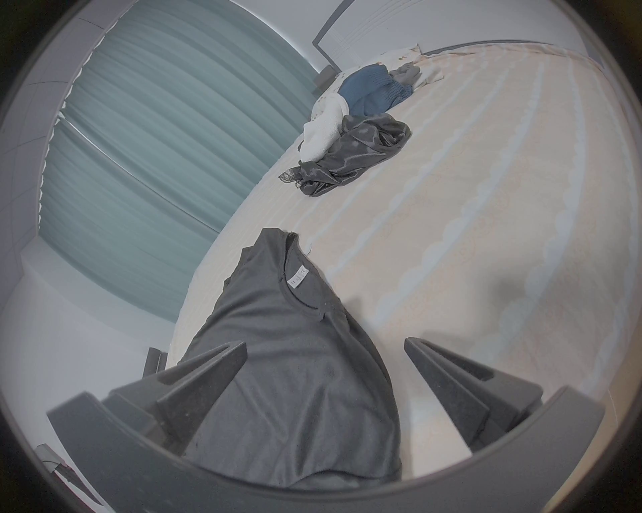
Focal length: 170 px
At what distance from the camera does the point at (366, 247) appear? Answer in inches. Roughly is fine.
Approximately 7 in.

Depth reading at the point at (459, 192)? Answer in inches. Roughly is fine.
Approximately 5 in.

Quick one: depth of the point at (253, 182)? Answer in inches. Roughly is fine.
Approximately 56 in.

Check: the point at (281, 224) nearer than 10 in to camera? Reply YES or NO.
NO.

Is the point at (369, 404) farther from the camera than the point at (200, 337), or is it the other way around?
The point at (200, 337).

how far apart the point at (200, 337) and the point at (369, 404)
Answer in inches. Roughly is fine.
Approximately 19 in.

